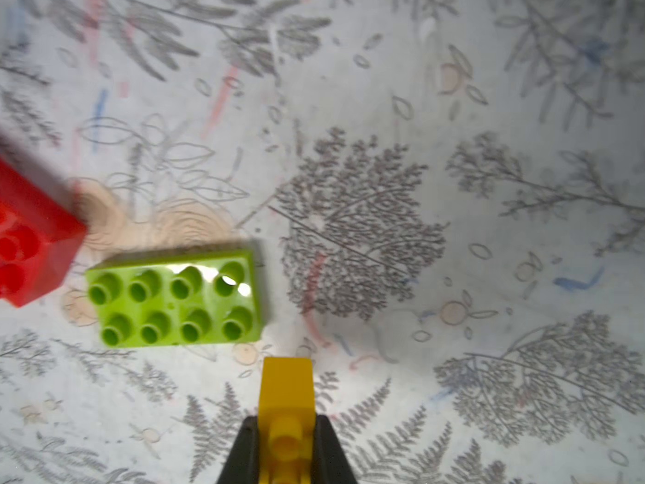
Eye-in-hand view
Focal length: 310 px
Q1. Suppose the image is mirrored top-to-bottom; is the green brick @ 186,298 then positioned lower in it than the yellow brick @ 287,415?
A1. yes

Q2. Which side of the yellow brick @ 287,415, right or left from the camera's view, can a gripper come in from sideways with no risk of bumping the green brick @ 186,298?
A2. right

Q3. If y counts upward from the bottom of the image, does min(y of the yellow brick @ 287,415, y of the green brick @ 186,298) equal the y of the yellow brick @ 287,415?
A3. yes

Q4. Suppose a gust pushed the yellow brick @ 287,415 rightward in the camera's view. Would that bring it nearer to the green brick @ 186,298 side to side?
A4. no

